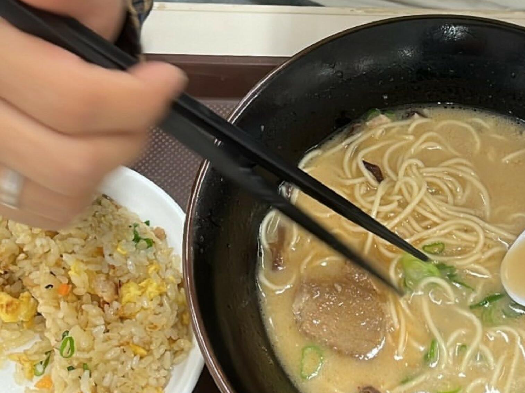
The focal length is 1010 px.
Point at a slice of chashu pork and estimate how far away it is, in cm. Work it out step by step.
Pixel: (342, 310)
Edges: (304, 275), (381, 346)
Apparent size = sqrt((381 - 304)^2 + (346 - 275)^2) = 105 px
Physical size ≈ 4.8 cm
Distance = focal length * physical size / apparent size = 1010 * 4.8 / 105 = 46.2 cm
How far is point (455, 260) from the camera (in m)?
0.475
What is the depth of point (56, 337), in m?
0.432
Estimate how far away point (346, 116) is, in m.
0.491
